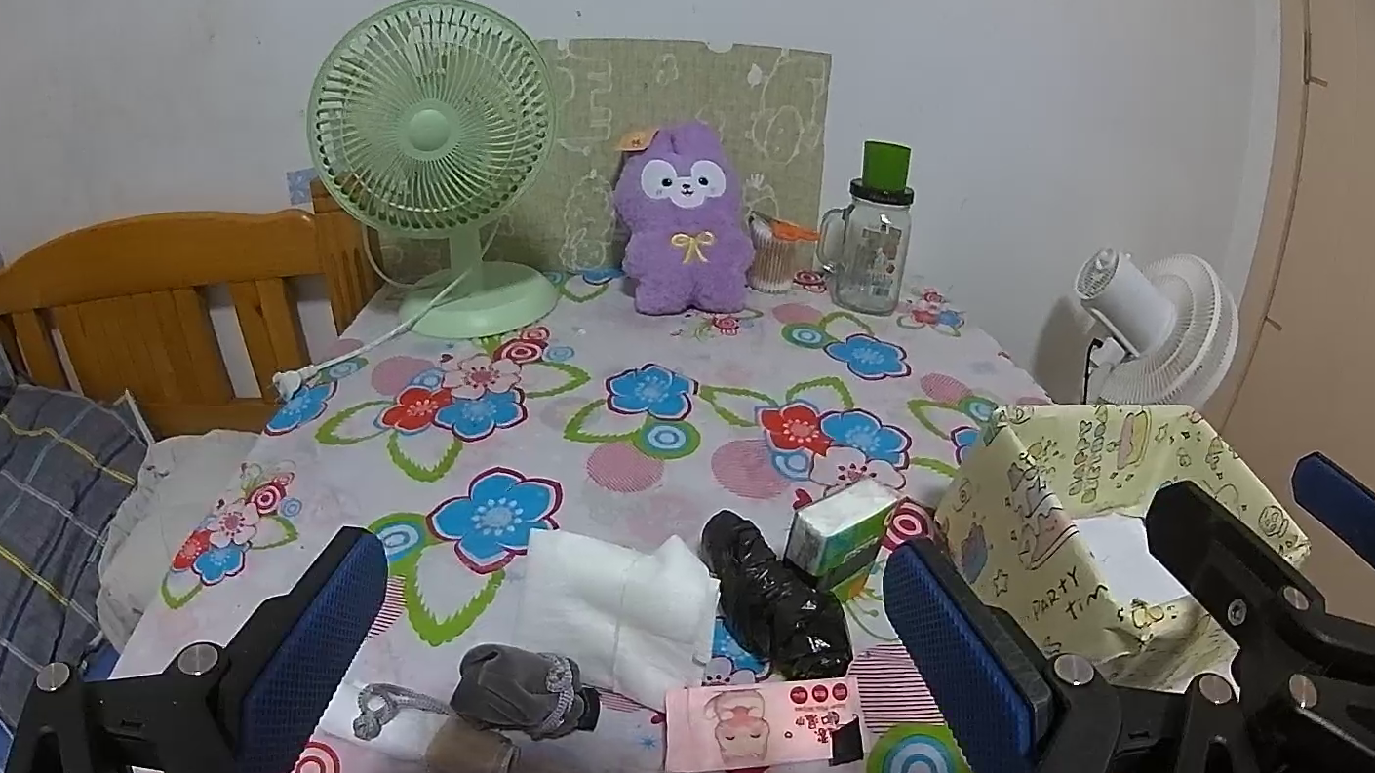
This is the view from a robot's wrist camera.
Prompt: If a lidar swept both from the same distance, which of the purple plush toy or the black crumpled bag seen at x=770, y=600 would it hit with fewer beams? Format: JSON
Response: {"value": "the black crumpled bag"}

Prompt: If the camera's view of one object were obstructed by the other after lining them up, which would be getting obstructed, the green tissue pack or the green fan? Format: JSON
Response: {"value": "the green fan"}

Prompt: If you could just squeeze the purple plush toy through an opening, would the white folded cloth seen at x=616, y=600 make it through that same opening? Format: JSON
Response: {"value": "yes"}

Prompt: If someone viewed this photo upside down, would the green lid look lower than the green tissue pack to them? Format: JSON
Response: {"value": "yes"}

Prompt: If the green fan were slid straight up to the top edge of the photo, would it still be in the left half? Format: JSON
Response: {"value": "yes"}

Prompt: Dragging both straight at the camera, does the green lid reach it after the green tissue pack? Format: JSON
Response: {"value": "yes"}

